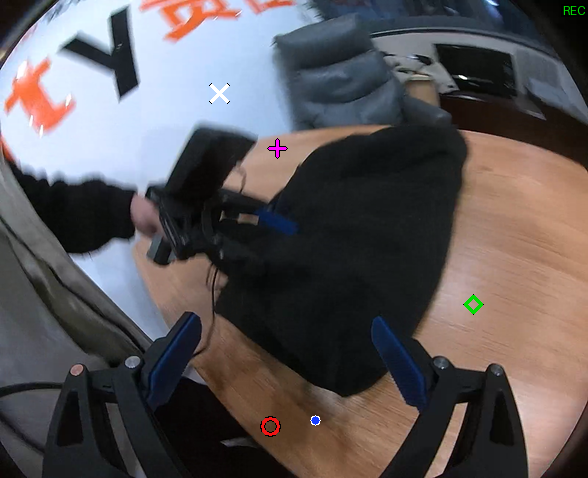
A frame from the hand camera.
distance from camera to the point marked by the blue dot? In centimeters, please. 19.7 cm
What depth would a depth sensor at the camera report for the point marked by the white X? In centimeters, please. 86.7 cm
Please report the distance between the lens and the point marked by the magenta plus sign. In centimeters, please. 71.3 cm
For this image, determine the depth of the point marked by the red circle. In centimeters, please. 21.1 cm
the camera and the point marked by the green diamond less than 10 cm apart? No
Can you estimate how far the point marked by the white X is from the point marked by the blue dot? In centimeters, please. 121.1 cm
